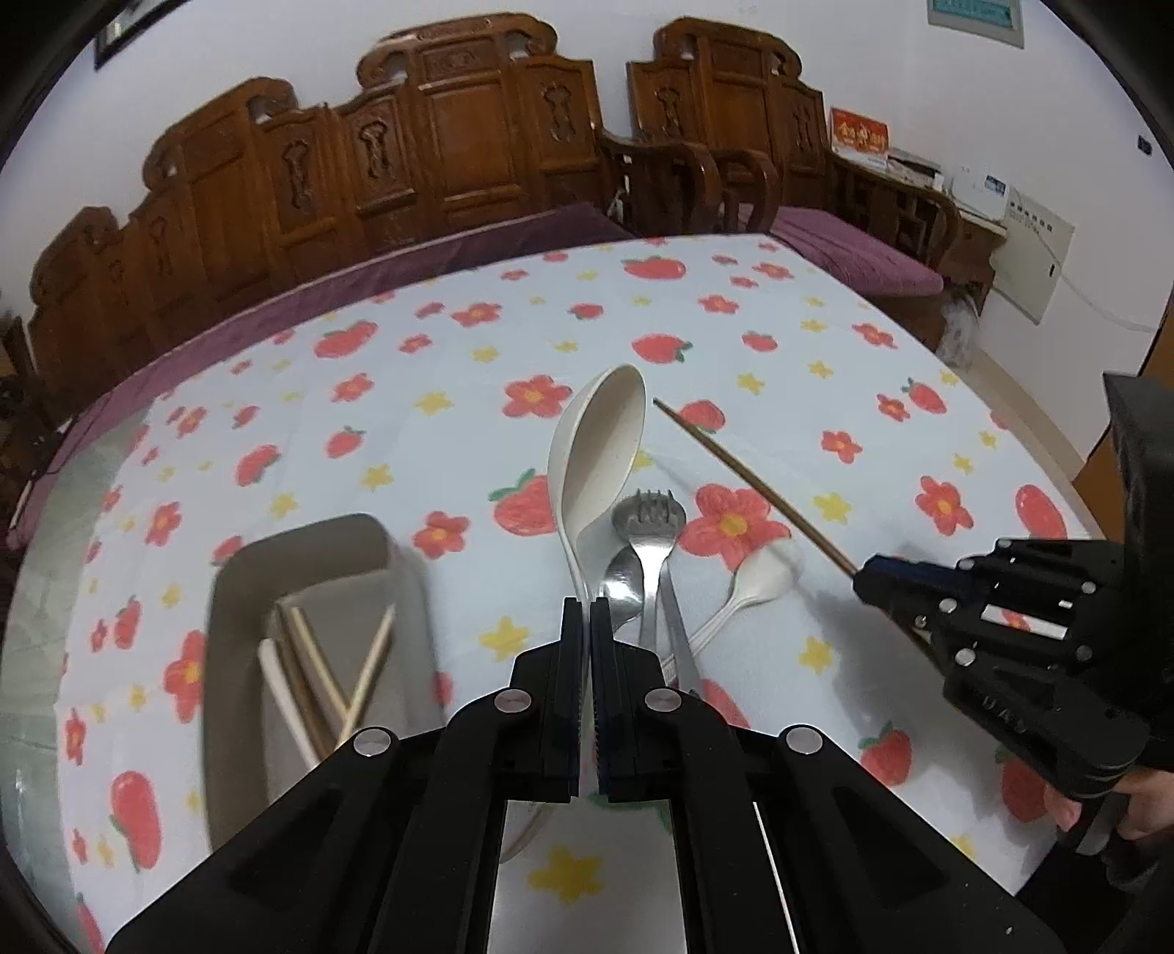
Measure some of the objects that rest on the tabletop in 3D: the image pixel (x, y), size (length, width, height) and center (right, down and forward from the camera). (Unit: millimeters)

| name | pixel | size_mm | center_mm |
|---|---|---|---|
| metal fork | [651, 531] | [91, 30, 19] | [32, 46, 241] |

